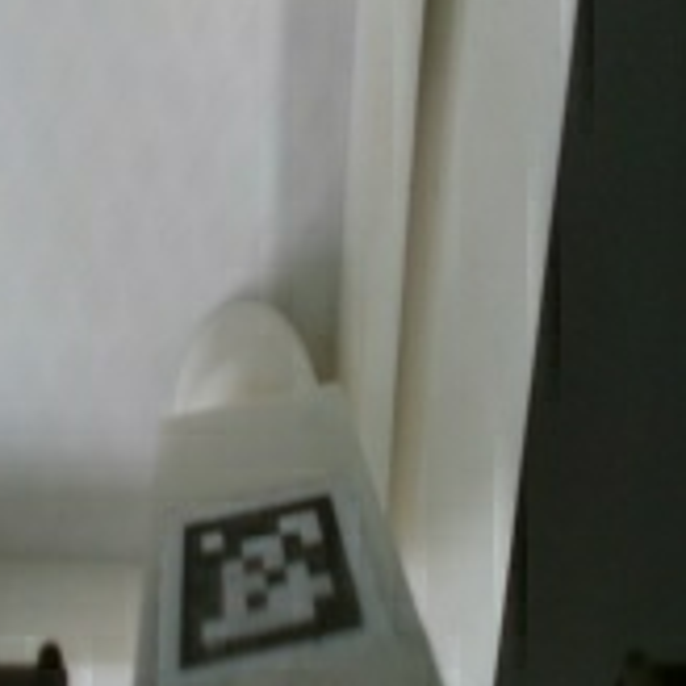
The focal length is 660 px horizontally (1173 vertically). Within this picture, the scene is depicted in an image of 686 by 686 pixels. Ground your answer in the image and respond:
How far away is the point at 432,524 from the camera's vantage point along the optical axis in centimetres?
13.1

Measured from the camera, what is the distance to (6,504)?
0.462 ft

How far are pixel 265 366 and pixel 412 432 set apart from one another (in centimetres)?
2.9

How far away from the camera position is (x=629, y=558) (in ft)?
0.574

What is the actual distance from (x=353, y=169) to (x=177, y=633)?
82 millimetres

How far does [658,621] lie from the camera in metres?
0.179

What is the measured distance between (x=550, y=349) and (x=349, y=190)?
0.055 metres

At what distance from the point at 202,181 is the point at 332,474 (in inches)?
2.40

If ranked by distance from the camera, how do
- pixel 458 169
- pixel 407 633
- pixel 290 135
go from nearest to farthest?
pixel 407 633 → pixel 458 169 → pixel 290 135

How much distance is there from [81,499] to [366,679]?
0.316 ft

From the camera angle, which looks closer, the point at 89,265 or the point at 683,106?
the point at 89,265

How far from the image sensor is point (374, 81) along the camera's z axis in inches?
5.04

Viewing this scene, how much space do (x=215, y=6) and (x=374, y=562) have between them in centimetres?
8.2

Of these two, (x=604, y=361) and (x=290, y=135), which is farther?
(x=604, y=361)

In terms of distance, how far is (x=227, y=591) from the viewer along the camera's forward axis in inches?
3.13

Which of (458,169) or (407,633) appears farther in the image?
(458,169)

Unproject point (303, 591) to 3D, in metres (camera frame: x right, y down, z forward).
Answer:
(-0.005, 0.017, 0.079)

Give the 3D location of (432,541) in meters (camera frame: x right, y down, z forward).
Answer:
(0.018, 0.022, 0.132)

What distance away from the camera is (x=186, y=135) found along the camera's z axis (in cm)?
13.8

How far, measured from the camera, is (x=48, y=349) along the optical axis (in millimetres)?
138

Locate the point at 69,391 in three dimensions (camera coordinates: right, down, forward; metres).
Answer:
(-0.060, 0.006, 0.140)

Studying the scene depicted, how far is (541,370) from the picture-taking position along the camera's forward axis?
0.163 meters

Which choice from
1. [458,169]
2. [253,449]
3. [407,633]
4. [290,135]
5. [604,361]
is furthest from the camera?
[604,361]
